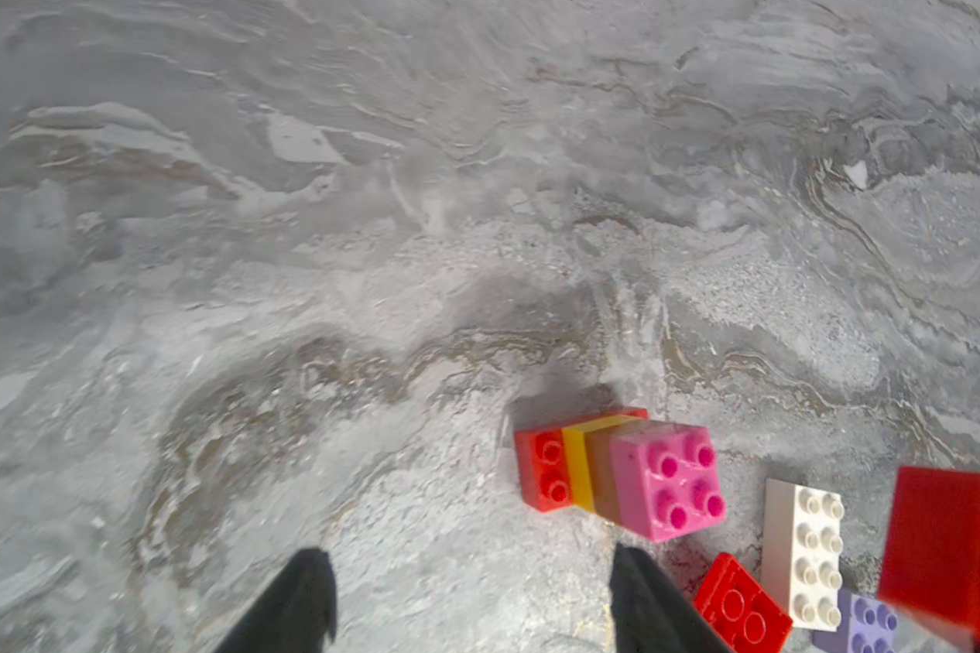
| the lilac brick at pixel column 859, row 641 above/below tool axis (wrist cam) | down: 187 millimetres |
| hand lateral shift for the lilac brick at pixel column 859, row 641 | right: 200 millimetres |
